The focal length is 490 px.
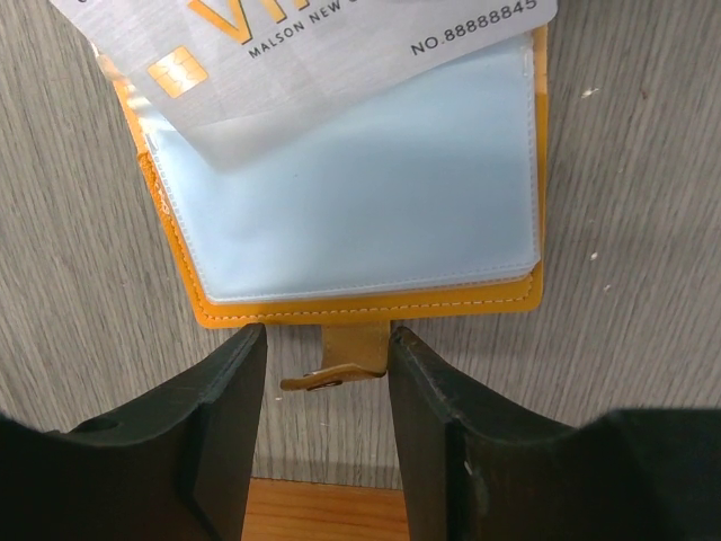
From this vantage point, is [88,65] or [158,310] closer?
[88,65]

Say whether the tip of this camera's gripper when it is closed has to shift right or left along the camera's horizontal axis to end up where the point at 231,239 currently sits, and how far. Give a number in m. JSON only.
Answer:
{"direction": "left", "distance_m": 0.023}

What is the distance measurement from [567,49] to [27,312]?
17.8 cm

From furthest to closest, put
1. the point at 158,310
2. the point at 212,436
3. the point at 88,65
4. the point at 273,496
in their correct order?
the point at 273,496
the point at 158,310
the point at 88,65
the point at 212,436

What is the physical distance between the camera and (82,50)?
0.12 m

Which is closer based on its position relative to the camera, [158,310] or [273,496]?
[158,310]

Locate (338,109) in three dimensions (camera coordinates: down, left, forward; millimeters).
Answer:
(-36, 5, 109)

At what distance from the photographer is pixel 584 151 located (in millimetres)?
125

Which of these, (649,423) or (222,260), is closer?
(649,423)

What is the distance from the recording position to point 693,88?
117 millimetres

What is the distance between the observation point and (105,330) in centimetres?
16.0

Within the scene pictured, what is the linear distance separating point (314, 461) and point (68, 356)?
9.9cm

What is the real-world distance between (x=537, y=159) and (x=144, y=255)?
0.370ft

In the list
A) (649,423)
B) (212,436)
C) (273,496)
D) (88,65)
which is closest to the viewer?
(649,423)

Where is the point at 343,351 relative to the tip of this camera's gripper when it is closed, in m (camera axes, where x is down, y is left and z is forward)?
(0.005, -0.006, 0.003)

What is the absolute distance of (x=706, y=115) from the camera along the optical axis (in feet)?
0.39

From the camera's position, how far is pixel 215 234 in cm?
12.8

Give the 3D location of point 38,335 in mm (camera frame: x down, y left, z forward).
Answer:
(23, 112, 162)

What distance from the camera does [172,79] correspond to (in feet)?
0.34

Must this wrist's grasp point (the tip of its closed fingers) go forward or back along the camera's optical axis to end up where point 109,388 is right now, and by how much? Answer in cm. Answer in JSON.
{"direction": "forward", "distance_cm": 2.4}

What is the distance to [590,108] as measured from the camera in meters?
0.12

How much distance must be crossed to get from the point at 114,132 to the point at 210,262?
4.3cm

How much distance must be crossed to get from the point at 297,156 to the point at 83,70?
6.0cm

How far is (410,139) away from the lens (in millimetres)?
113

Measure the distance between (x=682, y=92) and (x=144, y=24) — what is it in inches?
4.78

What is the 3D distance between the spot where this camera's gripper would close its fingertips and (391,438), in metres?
0.06

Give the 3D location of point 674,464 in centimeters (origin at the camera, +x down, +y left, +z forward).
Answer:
(1.3, -2.1, 3.3)
